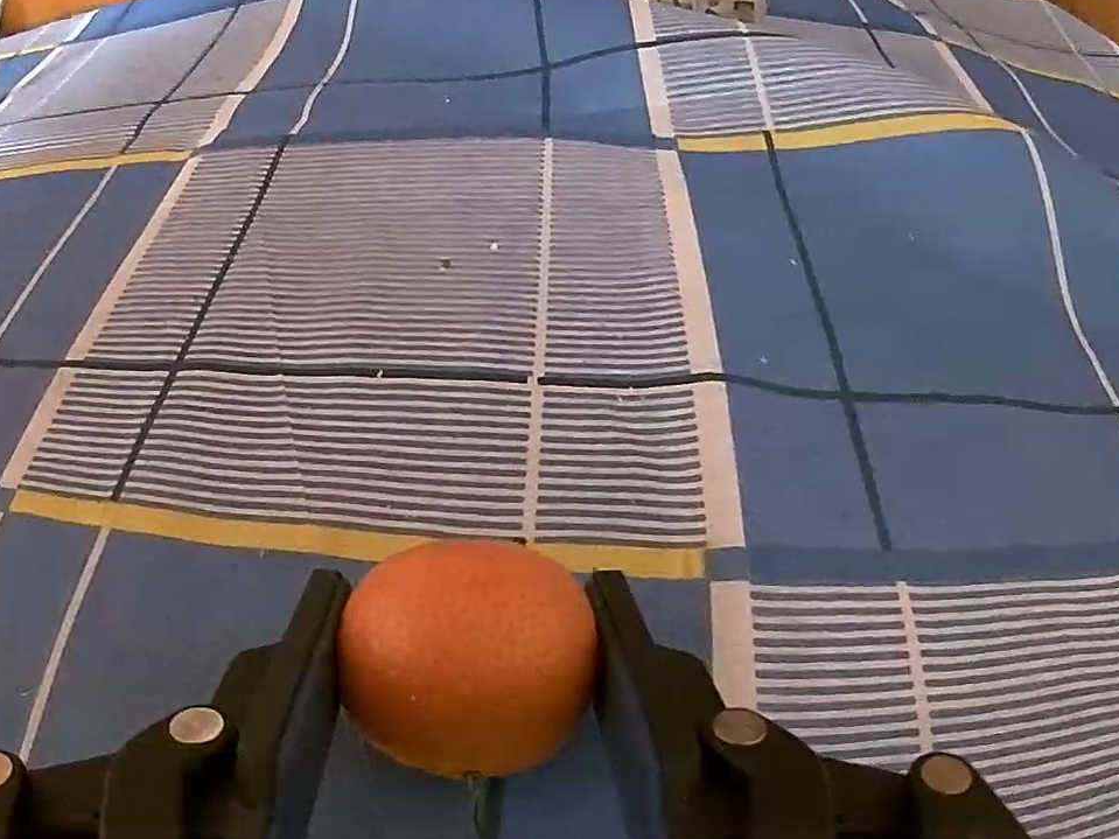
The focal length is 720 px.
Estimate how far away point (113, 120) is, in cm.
28.2
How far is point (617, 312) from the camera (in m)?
0.179
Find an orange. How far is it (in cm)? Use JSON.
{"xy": [470, 652], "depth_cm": 9.3}
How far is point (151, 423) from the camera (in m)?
0.168
